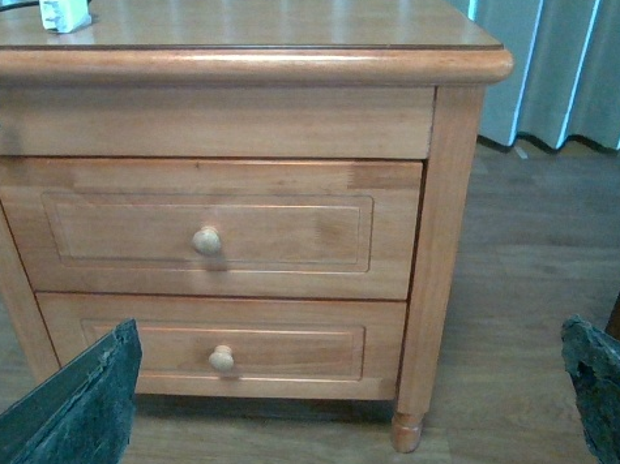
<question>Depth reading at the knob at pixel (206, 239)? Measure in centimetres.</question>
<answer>45.5</answer>
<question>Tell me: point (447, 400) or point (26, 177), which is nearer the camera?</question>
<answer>point (26, 177)</answer>
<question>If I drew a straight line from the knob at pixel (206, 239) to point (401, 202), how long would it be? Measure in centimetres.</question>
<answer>17.2</answer>
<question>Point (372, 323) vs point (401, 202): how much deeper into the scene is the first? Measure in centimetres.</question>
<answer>7.8</answer>
